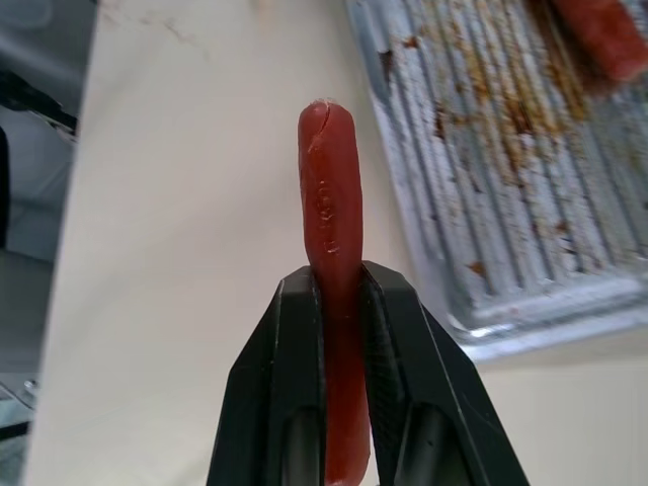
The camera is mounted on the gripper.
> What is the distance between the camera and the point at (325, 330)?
About 0.087 m from the camera.
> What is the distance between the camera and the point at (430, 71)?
About 0.177 m from the camera.
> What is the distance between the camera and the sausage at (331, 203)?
About 0.087 m from the camera.
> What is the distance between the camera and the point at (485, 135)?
About 0.172 m from the camera.
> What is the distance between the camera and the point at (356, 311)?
About 0.088 m from the camera.
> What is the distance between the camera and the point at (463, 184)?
About 0.168 m from the camera.
